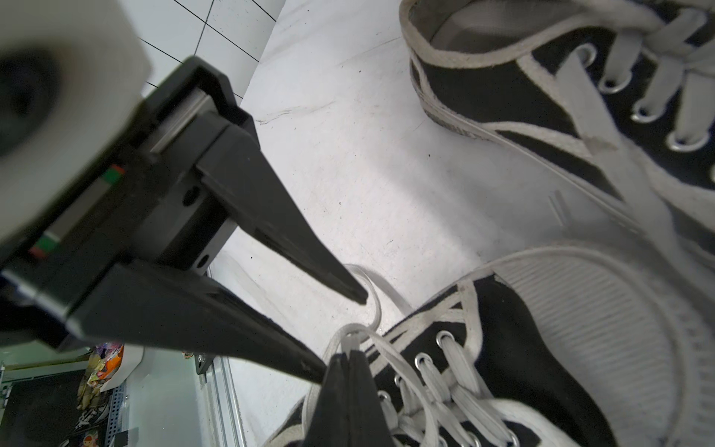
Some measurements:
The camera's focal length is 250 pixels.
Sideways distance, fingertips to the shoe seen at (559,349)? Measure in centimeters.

right 9cm

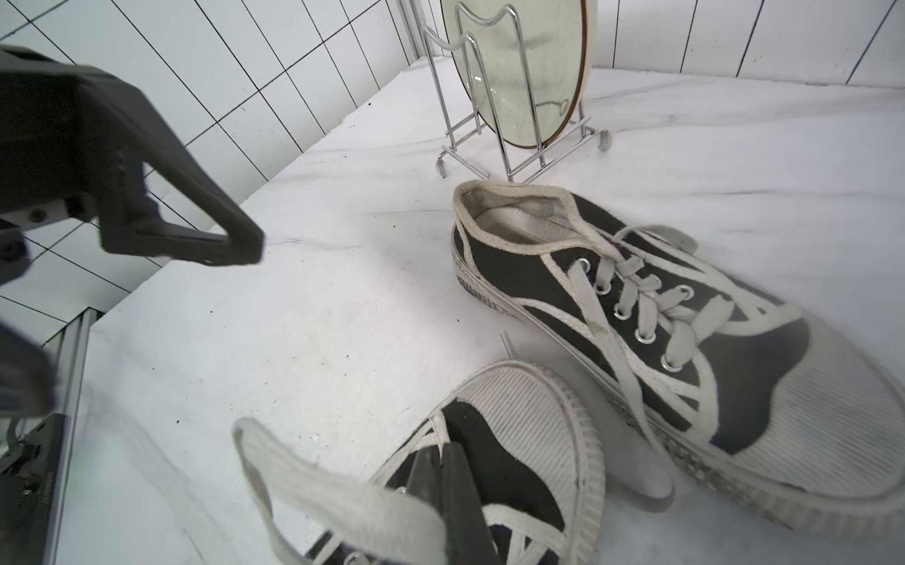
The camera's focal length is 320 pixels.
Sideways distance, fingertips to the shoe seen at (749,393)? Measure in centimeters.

right 13cm

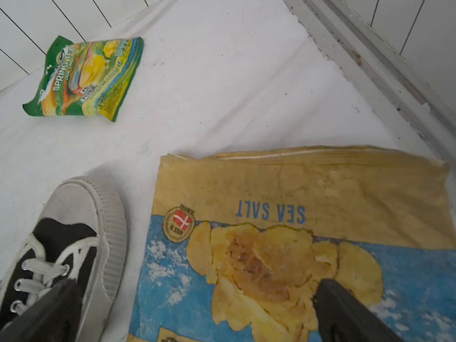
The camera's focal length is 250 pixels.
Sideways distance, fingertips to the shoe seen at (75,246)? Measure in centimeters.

left 11cm

